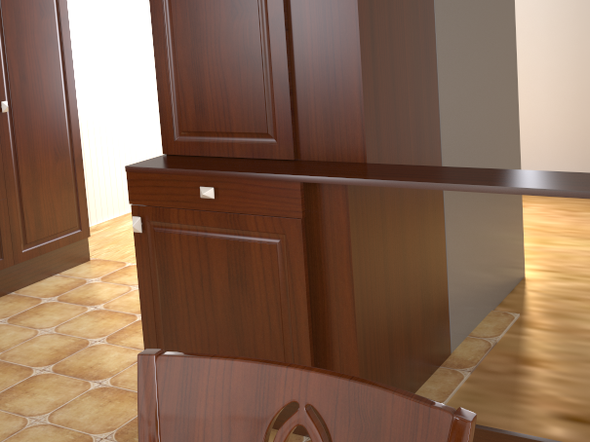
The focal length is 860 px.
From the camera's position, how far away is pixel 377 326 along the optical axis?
2.58 m

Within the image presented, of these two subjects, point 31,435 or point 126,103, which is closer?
point 31,435

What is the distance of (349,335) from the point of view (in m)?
2.48

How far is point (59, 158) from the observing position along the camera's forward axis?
4259mm

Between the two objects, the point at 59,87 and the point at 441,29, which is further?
the point at 59,87

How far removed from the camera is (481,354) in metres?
3.10

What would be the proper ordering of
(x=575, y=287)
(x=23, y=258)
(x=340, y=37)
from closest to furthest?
(x=340, y=37) → (x=575, y=287) → (x=23, y=258)

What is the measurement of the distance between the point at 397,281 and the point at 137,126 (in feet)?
10.8

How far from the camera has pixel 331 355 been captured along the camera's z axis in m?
2.53

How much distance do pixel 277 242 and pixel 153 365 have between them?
159cm

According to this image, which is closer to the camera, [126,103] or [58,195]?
[58,195]

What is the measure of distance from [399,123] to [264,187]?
50cm

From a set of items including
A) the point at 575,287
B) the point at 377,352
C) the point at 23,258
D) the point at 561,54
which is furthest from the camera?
the point at 561,54

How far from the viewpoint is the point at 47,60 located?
4121 mm

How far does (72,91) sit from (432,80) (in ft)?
7.06

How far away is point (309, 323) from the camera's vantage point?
2.47 metres

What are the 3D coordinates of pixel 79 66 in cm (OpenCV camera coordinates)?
(-129, -92, 509)

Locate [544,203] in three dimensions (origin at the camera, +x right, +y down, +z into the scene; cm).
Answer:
(146, -10, 507)

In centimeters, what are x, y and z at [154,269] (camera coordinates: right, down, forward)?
(-44, 15, 272)

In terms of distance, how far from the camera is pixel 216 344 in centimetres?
265

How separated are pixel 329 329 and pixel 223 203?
466 mm

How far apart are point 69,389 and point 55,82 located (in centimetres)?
173

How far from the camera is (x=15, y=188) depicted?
4.04 metres
